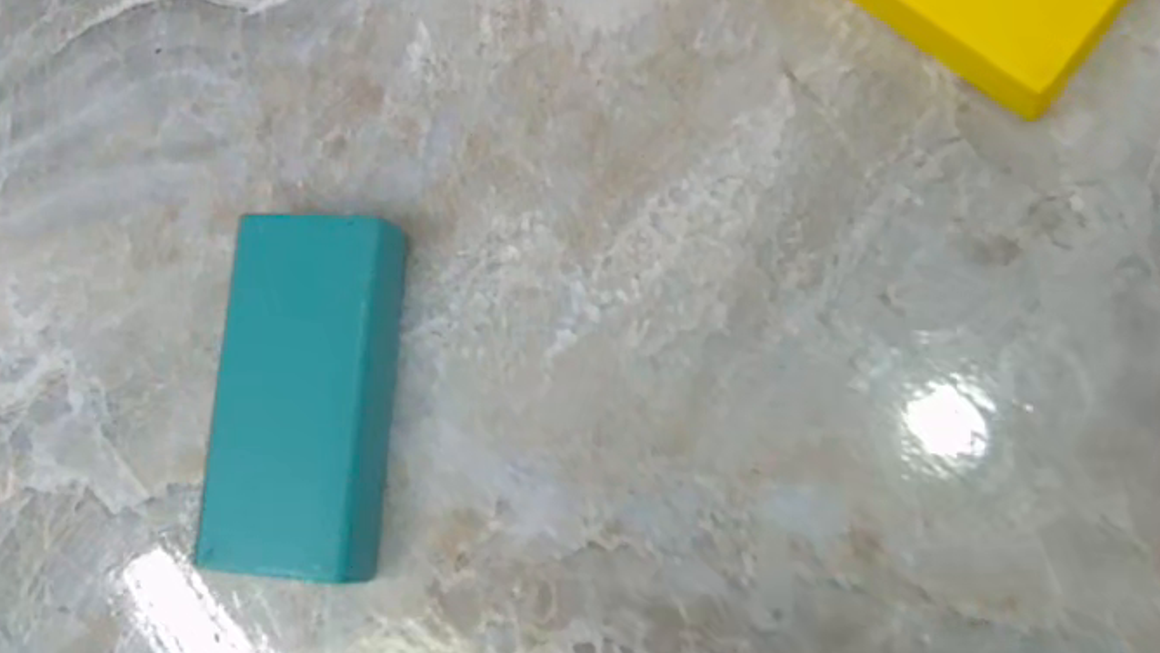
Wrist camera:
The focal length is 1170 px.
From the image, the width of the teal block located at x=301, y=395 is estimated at 1.3 in.
